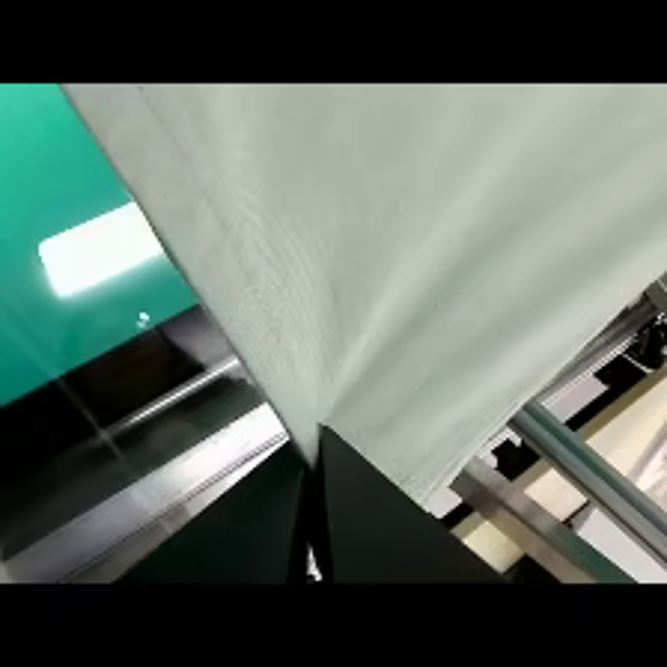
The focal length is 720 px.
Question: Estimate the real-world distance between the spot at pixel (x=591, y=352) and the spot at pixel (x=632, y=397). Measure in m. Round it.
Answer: About 0.18 m.

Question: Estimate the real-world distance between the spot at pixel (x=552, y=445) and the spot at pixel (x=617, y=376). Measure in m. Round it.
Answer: About 0.33 m.

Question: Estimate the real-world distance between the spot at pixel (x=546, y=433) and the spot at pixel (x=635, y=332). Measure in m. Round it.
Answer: About 0.26 m.

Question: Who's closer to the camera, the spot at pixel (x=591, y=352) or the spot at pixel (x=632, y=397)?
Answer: The spot at pixel (x=591, y=352).

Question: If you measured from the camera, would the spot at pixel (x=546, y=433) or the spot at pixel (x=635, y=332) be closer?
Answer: The spot at pixel (x=546, y=433).

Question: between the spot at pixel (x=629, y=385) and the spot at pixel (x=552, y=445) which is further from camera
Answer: The spot at pixel (x=629, y=385).

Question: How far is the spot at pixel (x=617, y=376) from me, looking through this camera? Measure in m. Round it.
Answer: About 0.78 m.

